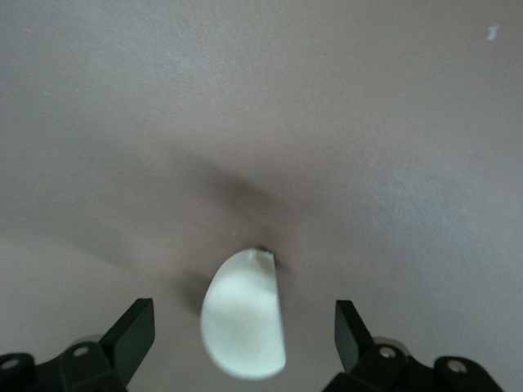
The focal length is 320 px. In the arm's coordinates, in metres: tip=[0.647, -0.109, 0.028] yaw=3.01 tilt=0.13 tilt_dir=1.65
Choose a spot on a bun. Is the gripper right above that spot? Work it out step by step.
Bun: at (243, 314)
Spot straight below the gripper: (244, 319)
Gap right in the picture ≈ 0.000 m
Gap up in the picture ≈ 0.003 m
Picture right, in the arm's axes = (cos(yaw), sin(yaw)) = (cos(3.01), sin(3.01)) = (-0.991, 0.131)
Picture up, in the arm's axes = (-sin(yaw), cos(yaw)) = (-0.131, -0.991)
Move = gap right × picture right + gap up × picture up = 0.000 × (-0.991, 0.131) + 0.003 × (-0.131, -0.991) = (0.000, -0.003) m
Target = tip + move = (0.647, -0.109) + (0.000, -0.003) = (0.647, -0.112) m
Distance to move = √(0.000² + (-0.003)²) = 0.003 m
Lined up (within 0.02 m)? 0.003 < 0.02, so yes
